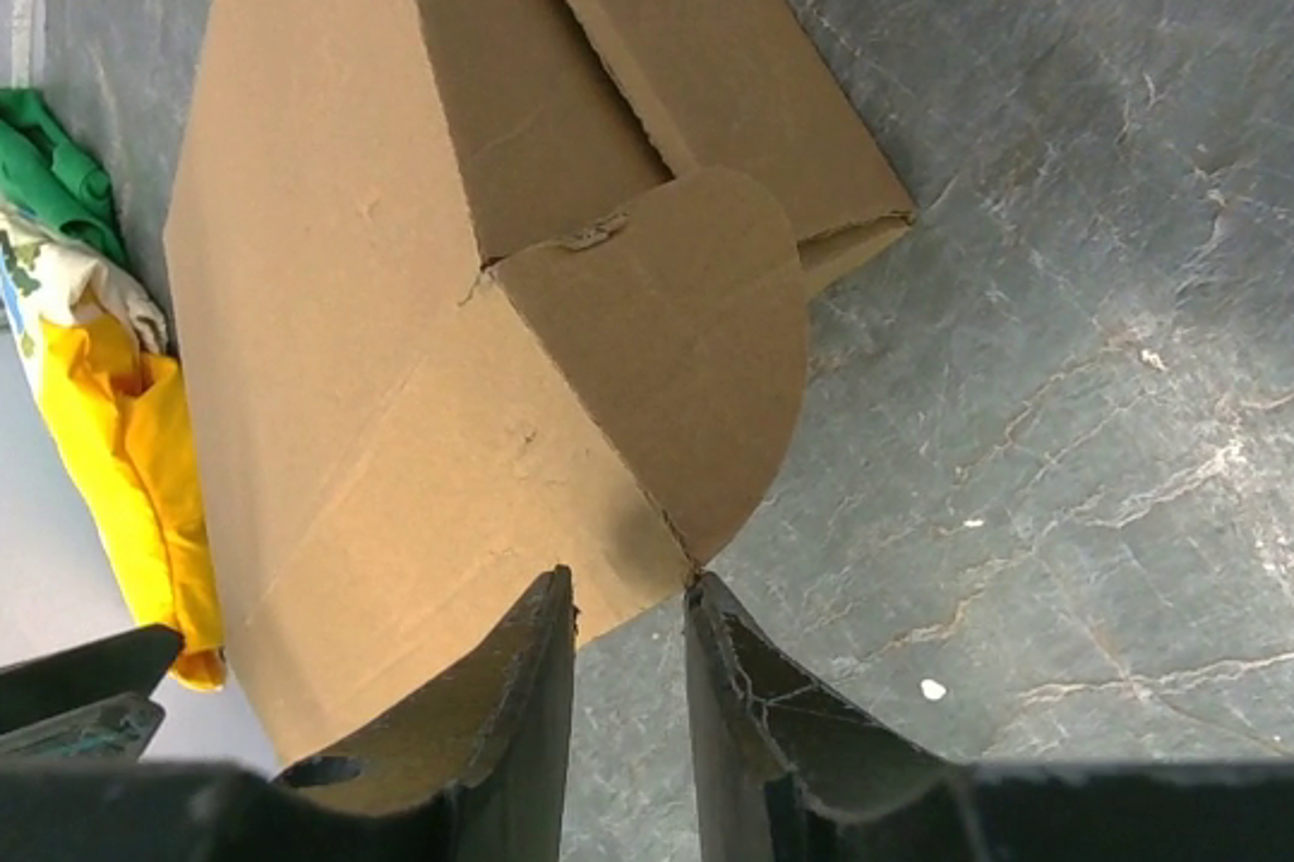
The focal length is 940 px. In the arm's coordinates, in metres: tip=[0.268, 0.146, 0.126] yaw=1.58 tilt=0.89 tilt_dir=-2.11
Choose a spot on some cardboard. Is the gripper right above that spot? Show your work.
Cardboard: pixel (529, 169)
Where the gripper would land: (649, 584)
Gap right in the image: about -0.040 m
Gap up in the image: about 0.059 m
Image right, in the arm's axes = (cos(yaw), sin(yaw)) = (cos(1.58), sin(1.58)) = (-0.009, 1.000)
Image up, in the arm's axes = (-sin(yaw), cos(yaw)) = (-1.000, -0.009)
Move = gap right * image right + gap up * image up = -0.040 * (-0.009, 1.000) + 0.059 * (-1.000, -0.009) = (-0.059, -0.041) m
New position = tip + move = (0.268, 0.146) + (-0.059, -0.041) = (0.209, 0.105) m
Length of the move = sqrt((-0.059)^2 + (-0.041)^2) = 0.072 m
Lined up (within 0.02 m)? 0.072 >= 0.02, so no
